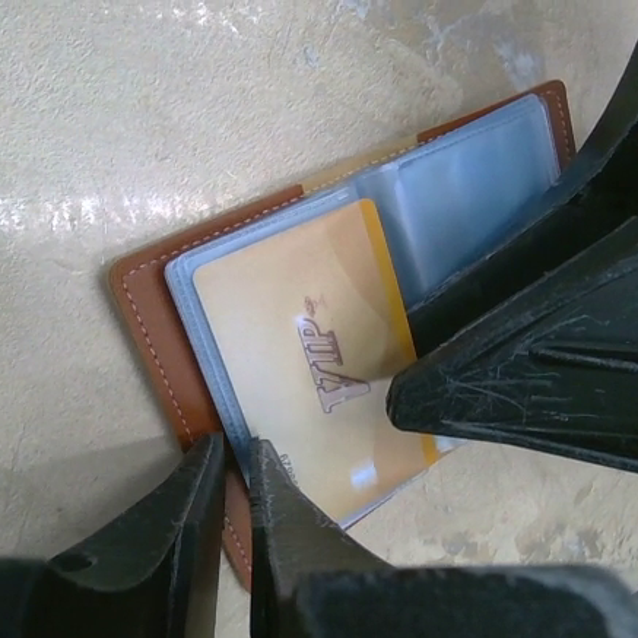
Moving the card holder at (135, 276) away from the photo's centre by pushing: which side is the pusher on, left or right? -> Right
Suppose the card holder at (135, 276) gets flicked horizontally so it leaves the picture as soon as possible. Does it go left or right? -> Left
